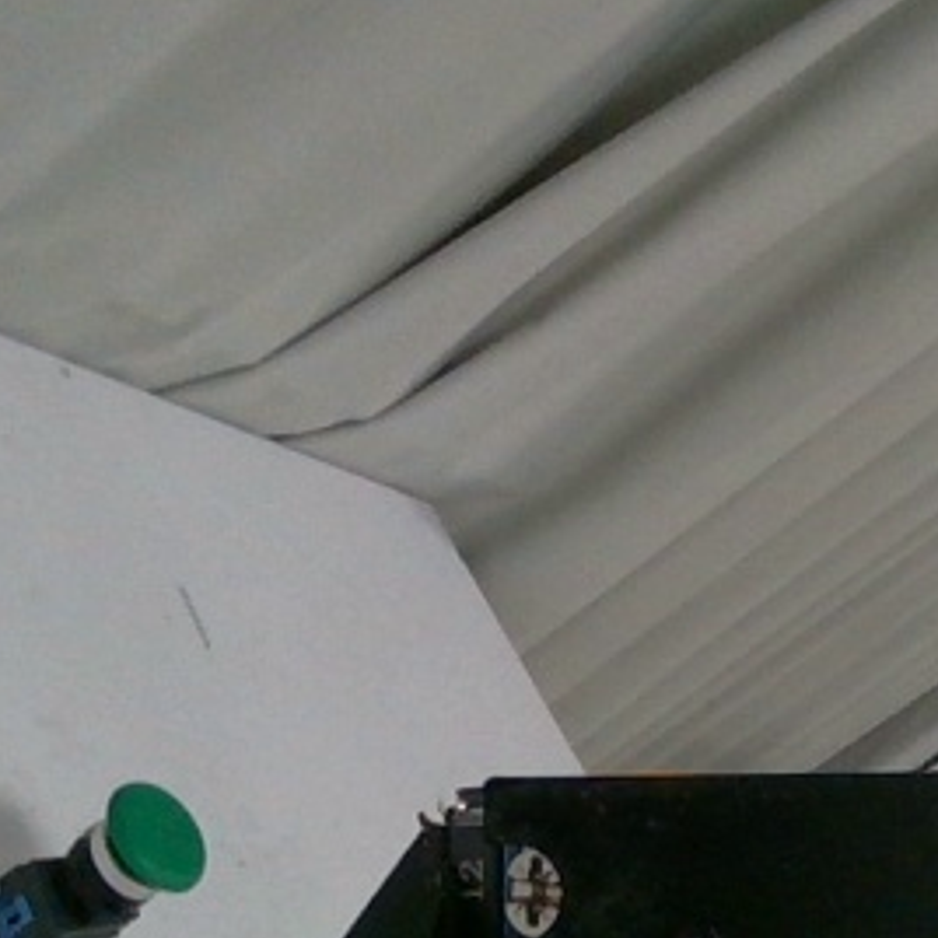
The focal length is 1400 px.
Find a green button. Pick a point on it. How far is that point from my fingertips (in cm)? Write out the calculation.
Where the fingertips would meet: pixel (704, 831), depth ≈ 10.2 cm
Green button: pixel (155, 841), depth ≈ 43.1 cm
Forward = object depth - fingertip depth = 43.1 - 10.2 = 32.9 cm
Right of the fingertips ≈ -14.1 cm
Down from the fingertips ≈ 7.3 cm
Total distance = √(forward² + right² + down²) = √(32.9² + (-14.1)² + 7.3²) = 36.5 cm
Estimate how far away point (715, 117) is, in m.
0.738
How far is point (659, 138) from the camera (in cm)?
74.4
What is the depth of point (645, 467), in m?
1.038
